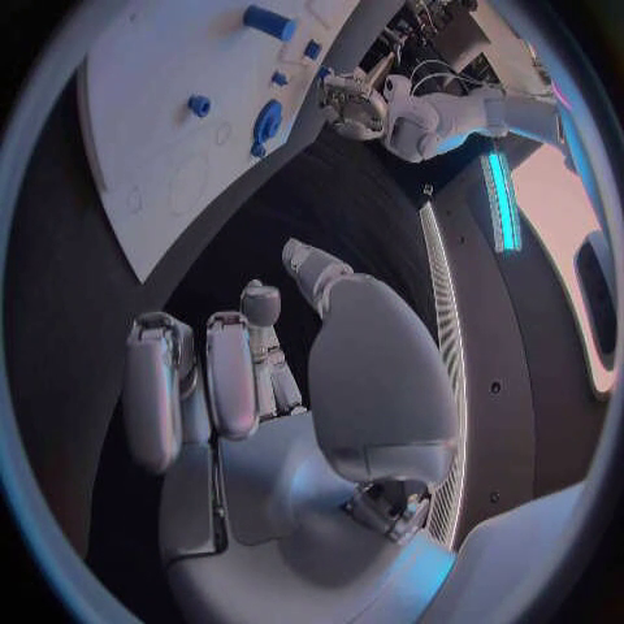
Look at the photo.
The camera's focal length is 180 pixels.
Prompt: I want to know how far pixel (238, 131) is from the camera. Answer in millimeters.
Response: Approximately 173 millimeters.

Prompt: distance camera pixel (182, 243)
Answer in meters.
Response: I'd estimate 0.220 meters.

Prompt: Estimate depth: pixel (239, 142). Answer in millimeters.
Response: Roughly 194 millimeters.

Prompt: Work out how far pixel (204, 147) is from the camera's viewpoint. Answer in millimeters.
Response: Close to 137 millimeters.

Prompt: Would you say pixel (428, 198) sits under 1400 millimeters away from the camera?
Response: No.

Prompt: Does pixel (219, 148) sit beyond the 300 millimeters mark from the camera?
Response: No.

